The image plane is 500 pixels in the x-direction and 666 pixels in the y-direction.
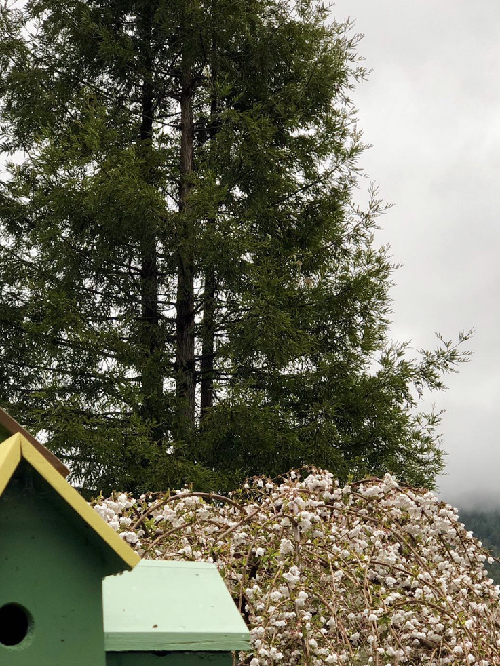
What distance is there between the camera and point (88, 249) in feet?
28.8

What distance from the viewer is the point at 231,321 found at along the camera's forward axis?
887 centimetres

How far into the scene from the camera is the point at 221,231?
826cm

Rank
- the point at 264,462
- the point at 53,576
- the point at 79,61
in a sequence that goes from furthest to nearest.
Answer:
the point at 79,61, the point at 264,462, the point at 53,576

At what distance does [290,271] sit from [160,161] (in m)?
1.69

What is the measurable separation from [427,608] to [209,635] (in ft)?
4.88

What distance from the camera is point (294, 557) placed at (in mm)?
4094

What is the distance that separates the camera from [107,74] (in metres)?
10.0

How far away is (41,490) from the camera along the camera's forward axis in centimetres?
245

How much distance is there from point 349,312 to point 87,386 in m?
2.65

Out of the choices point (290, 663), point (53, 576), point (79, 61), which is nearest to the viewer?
point (53, 576)

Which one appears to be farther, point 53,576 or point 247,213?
point 247,213

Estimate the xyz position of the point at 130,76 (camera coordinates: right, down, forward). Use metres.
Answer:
(-1.28, -2.76, 9.83)

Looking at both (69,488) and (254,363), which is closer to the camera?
(69,488)

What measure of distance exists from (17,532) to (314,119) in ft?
26.3

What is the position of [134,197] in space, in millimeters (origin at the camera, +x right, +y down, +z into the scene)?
(-1025, -1209, 8064)

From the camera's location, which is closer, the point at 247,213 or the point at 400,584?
the point at 400,584

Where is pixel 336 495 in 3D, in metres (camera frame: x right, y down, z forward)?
(0.46, 0.87, 4.75)

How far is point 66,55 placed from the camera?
9789 millimetres

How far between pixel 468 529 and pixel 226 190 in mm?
4577

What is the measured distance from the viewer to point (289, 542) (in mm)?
4094

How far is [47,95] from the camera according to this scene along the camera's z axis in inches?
363

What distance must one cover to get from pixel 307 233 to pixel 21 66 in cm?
346
